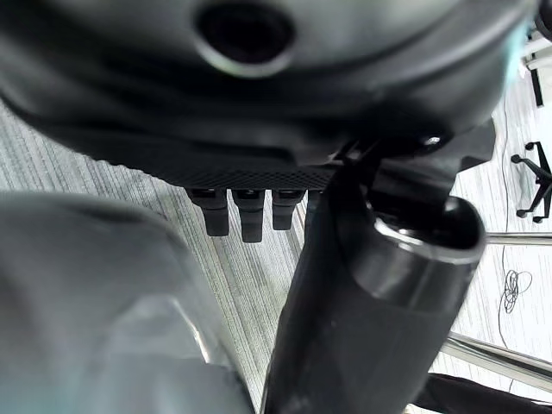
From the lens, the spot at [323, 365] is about 7.6 cm away.
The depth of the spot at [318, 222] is 7.5 cm.
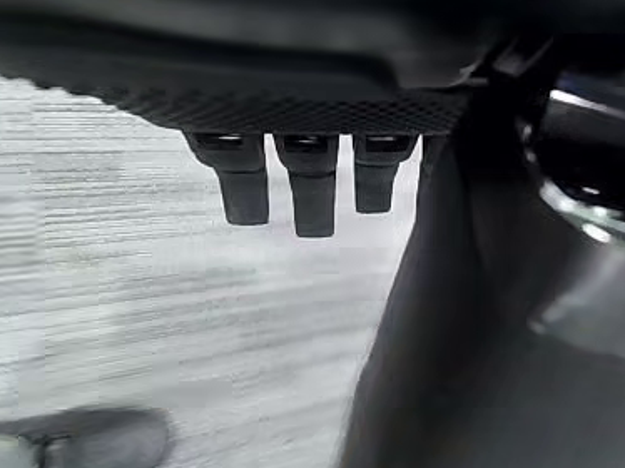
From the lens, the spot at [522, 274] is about 6.1 cm away.
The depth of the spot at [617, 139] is 5.8 cm.
